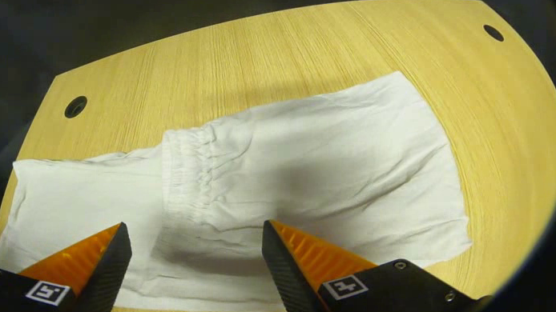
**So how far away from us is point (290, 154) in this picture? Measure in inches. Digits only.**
9.9

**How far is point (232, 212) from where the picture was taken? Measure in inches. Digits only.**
9.0

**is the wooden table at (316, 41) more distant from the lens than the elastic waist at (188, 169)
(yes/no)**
yes

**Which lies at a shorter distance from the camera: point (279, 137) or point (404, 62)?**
point (279, 137)

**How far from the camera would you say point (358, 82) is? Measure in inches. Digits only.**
12.4

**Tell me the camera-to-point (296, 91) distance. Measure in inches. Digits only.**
12.5

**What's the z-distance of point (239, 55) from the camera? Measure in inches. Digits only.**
14.1

